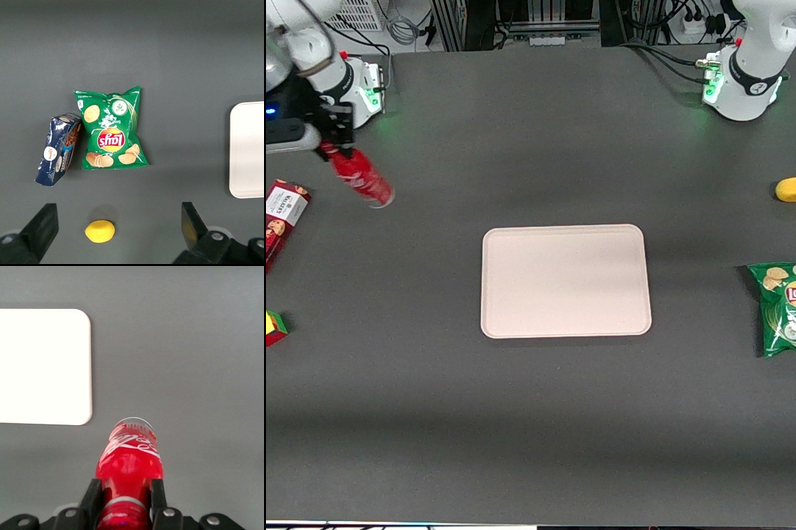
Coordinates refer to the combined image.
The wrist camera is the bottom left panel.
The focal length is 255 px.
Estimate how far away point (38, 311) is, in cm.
57.8
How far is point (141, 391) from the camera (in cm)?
59.8
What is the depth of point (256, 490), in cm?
62.2
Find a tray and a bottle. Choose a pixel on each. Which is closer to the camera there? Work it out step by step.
Tray: at (11, 366), depth ~ 60.1 cm
Bottle: at (127, 474), depth ~ 16.3 cm
Comparison: 16.3 < 60.1
Closer to the camera: bottle
